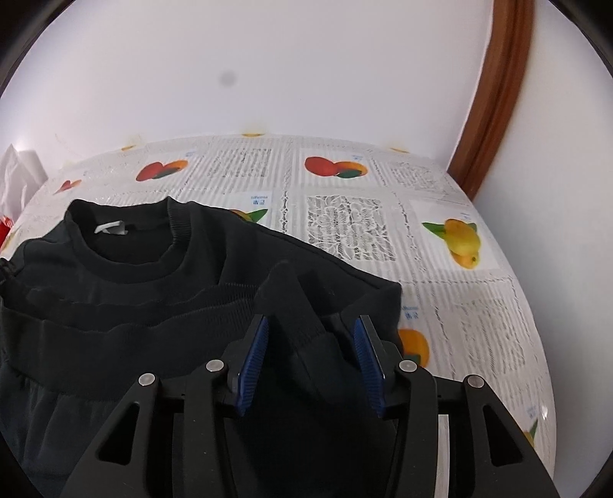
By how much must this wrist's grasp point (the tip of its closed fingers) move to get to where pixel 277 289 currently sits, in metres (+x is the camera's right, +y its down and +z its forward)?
(-0.023, -0.019, 0.003)

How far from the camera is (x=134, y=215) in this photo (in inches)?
7.10

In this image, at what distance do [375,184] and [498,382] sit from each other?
0.792 ft

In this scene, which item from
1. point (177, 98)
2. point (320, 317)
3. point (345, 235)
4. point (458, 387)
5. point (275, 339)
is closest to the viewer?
point (458, 387)

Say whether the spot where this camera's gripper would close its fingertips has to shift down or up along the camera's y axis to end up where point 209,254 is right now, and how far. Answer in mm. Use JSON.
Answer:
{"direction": "up", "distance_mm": 40}

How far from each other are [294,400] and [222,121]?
1.189ft

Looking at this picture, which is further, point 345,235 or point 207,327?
point 345,235

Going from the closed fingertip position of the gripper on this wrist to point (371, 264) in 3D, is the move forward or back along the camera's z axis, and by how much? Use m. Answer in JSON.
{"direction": "forward", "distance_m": 0.060}

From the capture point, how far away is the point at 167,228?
181mm

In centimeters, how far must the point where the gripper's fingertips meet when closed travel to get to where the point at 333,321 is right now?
1.1

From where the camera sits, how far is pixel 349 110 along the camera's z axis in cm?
29.6

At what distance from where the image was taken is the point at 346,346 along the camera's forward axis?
0.124 meters

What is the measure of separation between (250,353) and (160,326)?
78 mm

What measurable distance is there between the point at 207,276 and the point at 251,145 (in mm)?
228

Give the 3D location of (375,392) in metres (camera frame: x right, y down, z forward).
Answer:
(0.021, 0.046, 0.071)

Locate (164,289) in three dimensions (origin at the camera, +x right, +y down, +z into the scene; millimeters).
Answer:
(-107, 21, 143)

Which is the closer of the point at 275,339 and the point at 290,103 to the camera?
the point at 275,339

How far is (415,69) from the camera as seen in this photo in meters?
0.242

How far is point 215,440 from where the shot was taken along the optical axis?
0.143 ft

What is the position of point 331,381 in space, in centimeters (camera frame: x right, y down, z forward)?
(0.8, 6.0, 10.6)

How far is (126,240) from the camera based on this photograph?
17.1 centimetres

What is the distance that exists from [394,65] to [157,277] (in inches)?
14.93

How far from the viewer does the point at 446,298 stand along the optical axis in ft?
0.573

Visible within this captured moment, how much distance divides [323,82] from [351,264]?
10.21 inches

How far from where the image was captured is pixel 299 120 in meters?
0.307

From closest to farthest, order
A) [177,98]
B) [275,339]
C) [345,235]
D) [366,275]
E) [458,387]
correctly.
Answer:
[458,387] < [275,339] < [366,275] < [345,235] < [177,98]
